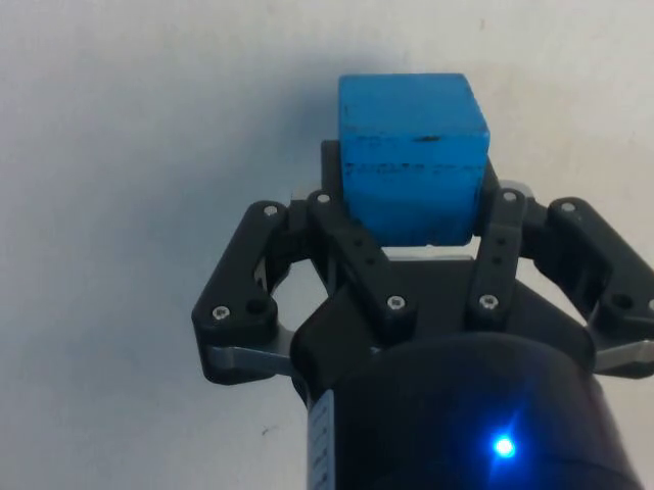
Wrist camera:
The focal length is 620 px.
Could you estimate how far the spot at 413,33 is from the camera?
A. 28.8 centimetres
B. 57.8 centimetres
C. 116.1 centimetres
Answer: A.
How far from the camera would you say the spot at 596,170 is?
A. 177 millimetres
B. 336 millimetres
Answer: B.
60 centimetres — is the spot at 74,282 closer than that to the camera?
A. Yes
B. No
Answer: A.
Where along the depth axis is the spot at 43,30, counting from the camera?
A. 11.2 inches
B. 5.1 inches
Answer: A.
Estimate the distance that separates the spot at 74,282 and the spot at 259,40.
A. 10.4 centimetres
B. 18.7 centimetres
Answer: B.
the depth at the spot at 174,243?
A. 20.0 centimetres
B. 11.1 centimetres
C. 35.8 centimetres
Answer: C.
